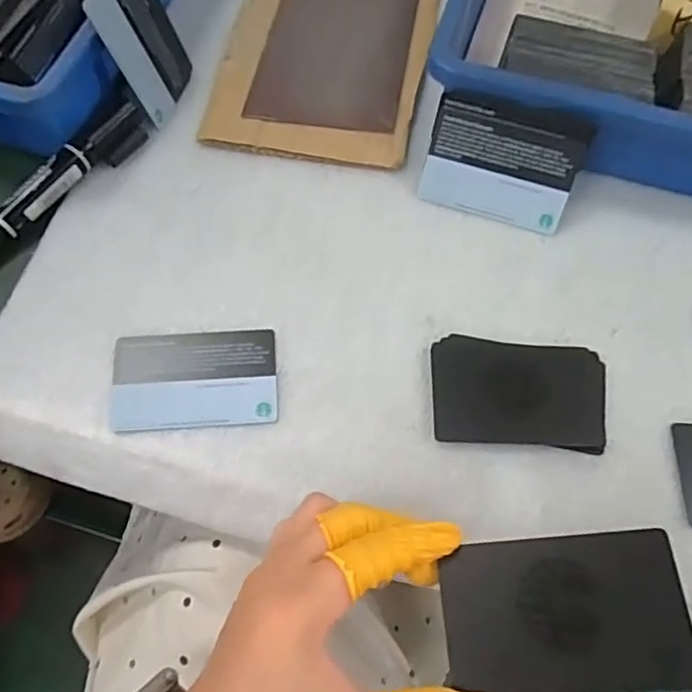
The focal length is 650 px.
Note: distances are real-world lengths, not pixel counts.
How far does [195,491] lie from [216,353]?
74 millimetres

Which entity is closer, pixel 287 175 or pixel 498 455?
pixel 498 455

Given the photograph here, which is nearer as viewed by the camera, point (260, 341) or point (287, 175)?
point (260, 341)

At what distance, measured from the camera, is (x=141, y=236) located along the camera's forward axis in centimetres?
37.5

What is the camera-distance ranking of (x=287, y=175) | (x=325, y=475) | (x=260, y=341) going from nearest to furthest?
(x=325, y=475)
(x=260, y=341)
(x=287, y=175)

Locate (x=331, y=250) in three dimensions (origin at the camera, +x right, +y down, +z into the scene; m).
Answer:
(-0.008, -0.056, 0.380)

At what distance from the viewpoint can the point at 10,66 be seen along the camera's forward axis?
364mm

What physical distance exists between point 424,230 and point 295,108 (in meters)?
0.118

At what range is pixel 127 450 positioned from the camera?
324mm

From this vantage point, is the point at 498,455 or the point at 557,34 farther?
the point at 557,34

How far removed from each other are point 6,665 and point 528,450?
3.090 feet

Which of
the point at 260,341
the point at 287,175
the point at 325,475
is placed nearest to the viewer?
the point at 325,475

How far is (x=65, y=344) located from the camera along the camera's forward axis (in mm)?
344

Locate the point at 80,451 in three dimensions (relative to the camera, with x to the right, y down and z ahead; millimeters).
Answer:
(-136, 54, 328)

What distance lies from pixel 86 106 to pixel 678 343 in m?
0.372

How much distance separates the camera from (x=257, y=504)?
319mm

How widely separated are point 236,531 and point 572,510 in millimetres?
166

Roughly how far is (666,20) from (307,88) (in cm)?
22.5

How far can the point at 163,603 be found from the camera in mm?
338

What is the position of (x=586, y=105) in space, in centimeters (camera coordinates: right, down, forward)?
(13.2, -13.2, 35.8)

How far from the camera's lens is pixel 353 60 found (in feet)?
1.439

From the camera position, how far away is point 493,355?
35.1 cm

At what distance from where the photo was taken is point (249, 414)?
334 millimetres
